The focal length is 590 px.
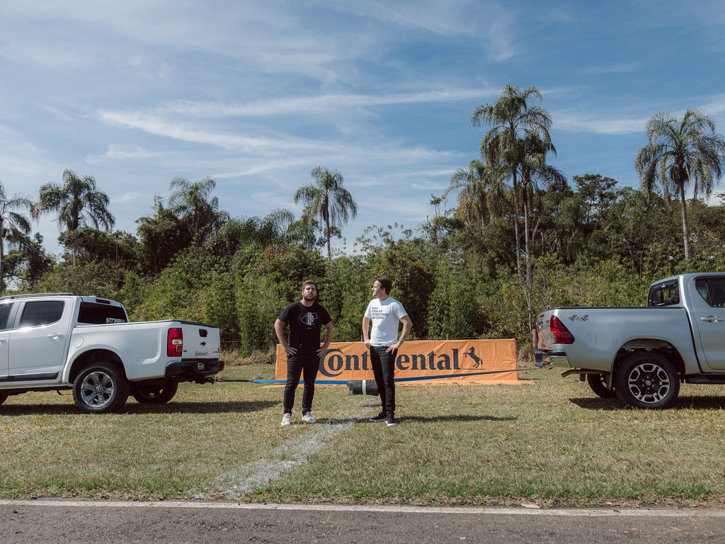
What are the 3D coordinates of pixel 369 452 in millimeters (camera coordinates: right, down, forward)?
(75, 1801, 5808)

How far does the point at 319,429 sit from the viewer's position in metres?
7.24

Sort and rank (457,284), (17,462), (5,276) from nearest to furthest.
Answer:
(17,462) < (457,284) < (5,276)

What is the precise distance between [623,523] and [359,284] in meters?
17.1

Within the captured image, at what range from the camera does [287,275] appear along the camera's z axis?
25533mm

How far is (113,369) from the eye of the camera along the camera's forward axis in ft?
30.9

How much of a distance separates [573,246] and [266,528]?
4334 centimetres

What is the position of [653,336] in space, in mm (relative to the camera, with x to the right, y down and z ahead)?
(4211, 938, 8394)

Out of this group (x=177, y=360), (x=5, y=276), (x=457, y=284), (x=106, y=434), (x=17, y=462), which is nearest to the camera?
(x=17, y=462)

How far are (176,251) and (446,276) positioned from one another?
2979 centimetres

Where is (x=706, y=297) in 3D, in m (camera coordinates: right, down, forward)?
(5.08, 0.38, 8.56)

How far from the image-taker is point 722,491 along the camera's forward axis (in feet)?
14.1

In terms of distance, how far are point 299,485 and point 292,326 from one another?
316 cm

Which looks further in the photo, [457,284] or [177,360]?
[457,284]

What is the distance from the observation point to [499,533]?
3665 mm

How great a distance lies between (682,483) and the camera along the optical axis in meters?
4.48

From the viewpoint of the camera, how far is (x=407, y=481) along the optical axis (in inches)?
187

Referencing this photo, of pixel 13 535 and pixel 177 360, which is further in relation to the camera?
pixel 177 360

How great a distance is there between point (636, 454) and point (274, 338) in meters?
15.9

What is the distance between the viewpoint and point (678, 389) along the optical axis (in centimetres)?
837

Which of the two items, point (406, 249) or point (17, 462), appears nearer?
point (17, 462)

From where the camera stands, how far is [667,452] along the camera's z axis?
554cm

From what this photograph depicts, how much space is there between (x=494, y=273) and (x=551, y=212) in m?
7.73
